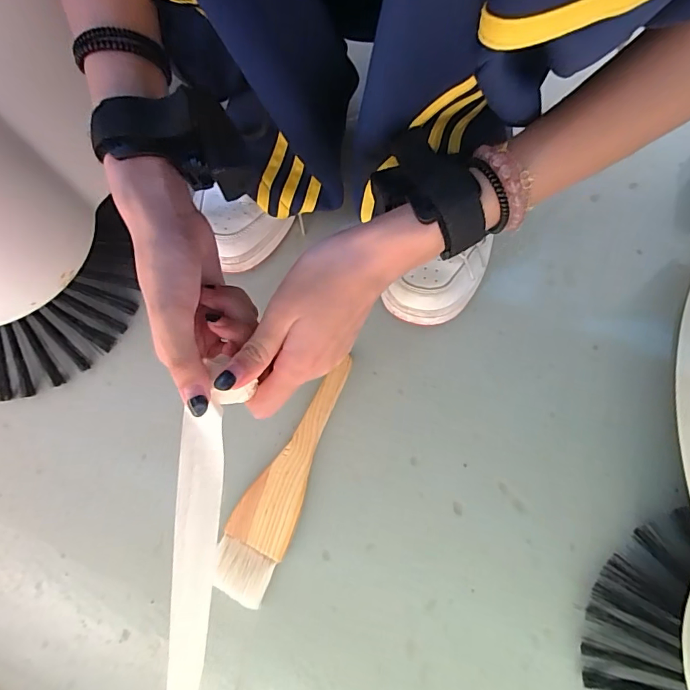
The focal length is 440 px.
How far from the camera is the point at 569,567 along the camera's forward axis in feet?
1.063

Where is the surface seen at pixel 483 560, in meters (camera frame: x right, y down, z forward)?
(0.104, 0.162, 0.328)

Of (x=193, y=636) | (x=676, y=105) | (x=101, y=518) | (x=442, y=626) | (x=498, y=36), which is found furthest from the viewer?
(x=101, y=518)

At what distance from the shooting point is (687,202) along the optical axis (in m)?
0.449

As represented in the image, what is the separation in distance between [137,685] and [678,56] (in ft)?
1.611

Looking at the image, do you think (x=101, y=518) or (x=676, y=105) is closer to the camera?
(x=676, y=105)

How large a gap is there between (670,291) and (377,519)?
33.6 cm

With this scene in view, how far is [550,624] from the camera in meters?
0.313

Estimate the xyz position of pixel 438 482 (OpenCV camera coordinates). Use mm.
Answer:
(74, 109, 348)

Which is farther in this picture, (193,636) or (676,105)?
(193,636)

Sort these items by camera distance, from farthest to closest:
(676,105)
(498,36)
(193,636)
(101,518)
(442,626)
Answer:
1. (101,518)
2. (442,626)
3. (193,636)
4. (676,105)
5. (498,36)

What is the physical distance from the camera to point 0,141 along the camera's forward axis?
0.300 meters

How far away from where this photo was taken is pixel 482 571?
326 millimetres

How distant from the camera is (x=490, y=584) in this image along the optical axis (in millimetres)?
323

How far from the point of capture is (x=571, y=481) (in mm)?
345

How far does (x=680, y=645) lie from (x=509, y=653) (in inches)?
4.11

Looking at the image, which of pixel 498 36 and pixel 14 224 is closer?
pixel 498 36

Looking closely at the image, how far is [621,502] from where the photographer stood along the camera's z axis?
13.29 inches

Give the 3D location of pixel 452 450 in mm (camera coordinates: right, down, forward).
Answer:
(88, 86, 357)

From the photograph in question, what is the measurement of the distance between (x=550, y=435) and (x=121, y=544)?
0.354 metres

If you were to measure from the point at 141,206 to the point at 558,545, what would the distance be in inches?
14.52

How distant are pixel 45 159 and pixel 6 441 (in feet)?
0.773

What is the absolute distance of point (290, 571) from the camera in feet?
1.094
